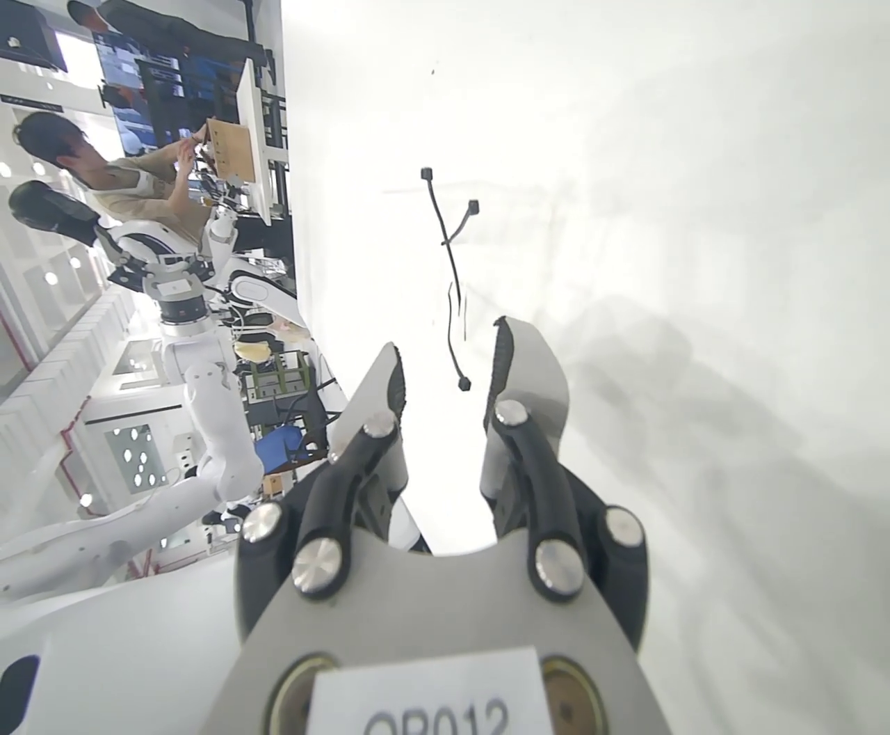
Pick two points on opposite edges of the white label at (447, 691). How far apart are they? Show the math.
Real size ~ 3.2 cm
Opposite edges: (313, 691), (544, 691)
Size in pixels = 544 - 313 = 231 px
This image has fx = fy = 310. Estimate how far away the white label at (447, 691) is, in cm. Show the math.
Depth = focal length * real size / size in pixels = 310 * 3.2 / 231 = 4.3 cm
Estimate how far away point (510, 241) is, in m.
0.155
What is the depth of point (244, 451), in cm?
66.9
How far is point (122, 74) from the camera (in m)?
2.823
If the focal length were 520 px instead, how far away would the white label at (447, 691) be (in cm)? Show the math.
Depth = focal length * real size / size in pixels = 520 * 3.2 / 231 = 7.2 cm
